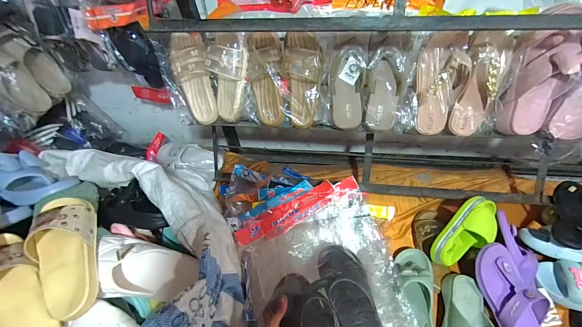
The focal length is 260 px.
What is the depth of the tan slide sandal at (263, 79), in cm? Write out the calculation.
Edges: (262, 32), (268, 126)
Real size: about 23.1 cm
Size in the image = sqrt((268 - 262)^2 + (126 - 32)^2) = 94 px
Depth = focal length * real size / size in the image = 260 * 23.1 / 94 = 63.9 cm
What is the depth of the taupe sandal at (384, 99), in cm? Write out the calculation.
Edges: (385, 58), (379, 131)
Real size: about 16.8 cm
Size in the image = sqrt((385 - 379)^2 + (131 - 58)^2) = 73 px
Depth = focal length * real size / size in the image = 260 * 16.8 / 73 = 59.8 cm
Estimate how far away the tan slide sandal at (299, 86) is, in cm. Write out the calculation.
Edges: (300, 32), (300, 128)
Real size: about 23.1 cm
Size in the image = 128 - 32 = 96 px
Depth = focal length * real size / size in the image = 260 * 23.1 / 96 = 62.6 cm
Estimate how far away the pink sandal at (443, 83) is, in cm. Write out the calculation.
Edges: (443, 31), (440, 132)
Real size: about 22.5 cm
Size in the image = sqrt((443 - 440)^2 + (132 - 31)^2) = 101 px
Depth = focal length * real size / size in the image = 260 * 22.5 / 101 = 57.9 cm
